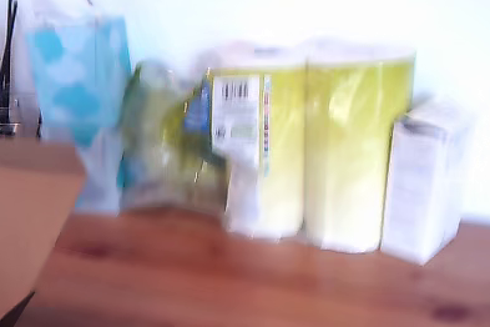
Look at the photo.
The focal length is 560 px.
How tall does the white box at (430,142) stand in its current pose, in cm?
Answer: 15.9
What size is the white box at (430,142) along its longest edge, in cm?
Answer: 18.4
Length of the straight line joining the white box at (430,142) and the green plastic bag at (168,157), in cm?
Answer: 34.1
